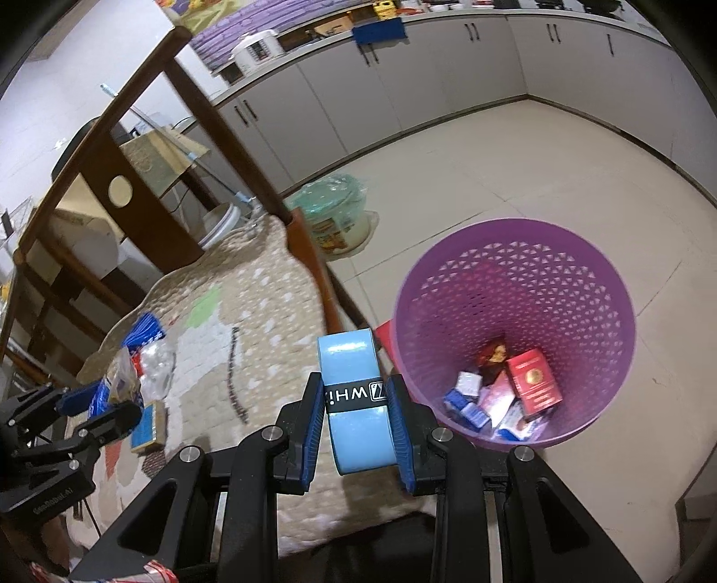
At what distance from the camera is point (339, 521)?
0.141 meters

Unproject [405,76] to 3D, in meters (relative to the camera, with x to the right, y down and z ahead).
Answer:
(0.302, -1.334, 1.135)

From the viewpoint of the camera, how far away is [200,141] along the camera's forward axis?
3.667 feet

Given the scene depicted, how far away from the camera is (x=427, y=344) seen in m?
0.285

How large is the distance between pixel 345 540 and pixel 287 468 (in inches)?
5.38

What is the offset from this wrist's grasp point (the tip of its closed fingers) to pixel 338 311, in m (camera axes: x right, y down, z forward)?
(-0.015, -0.035, 0.132)

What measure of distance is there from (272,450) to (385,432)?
0.049 meters

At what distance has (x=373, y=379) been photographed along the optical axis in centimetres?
11.3

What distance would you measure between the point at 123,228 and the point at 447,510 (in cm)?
50.9

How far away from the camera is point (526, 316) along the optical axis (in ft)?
1.018

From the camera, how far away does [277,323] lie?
0.258 metres

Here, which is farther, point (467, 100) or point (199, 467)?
point (467, 100)

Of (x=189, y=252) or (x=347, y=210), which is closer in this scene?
(x=189, y=252)

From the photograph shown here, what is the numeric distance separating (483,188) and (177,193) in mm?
1525

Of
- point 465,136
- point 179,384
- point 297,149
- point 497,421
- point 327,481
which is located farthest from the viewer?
point 297,149

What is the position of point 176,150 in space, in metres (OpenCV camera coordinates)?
(-0.669, -0.606, 0.756)

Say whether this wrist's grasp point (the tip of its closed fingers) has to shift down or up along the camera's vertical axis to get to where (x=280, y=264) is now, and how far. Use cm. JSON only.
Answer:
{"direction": "up", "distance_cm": 8.9}

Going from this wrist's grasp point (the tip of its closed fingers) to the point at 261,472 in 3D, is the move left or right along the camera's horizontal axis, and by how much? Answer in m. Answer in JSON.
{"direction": "left", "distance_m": 0.025}

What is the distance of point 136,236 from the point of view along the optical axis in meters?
0.333

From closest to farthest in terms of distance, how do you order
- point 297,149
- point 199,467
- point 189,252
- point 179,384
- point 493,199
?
point 199,467
point 179,384
point 189,252
point 493,199
point 297,149

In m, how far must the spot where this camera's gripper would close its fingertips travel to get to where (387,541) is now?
0.121

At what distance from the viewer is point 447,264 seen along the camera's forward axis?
0.269 m

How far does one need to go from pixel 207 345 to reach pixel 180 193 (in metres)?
1.409

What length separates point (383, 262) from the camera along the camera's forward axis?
0.887 meters

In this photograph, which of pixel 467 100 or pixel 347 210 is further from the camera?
pixel 467 100

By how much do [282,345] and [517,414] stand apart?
12.67 inches

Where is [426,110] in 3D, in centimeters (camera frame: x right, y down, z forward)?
(45.0, -122.1, 132.1)
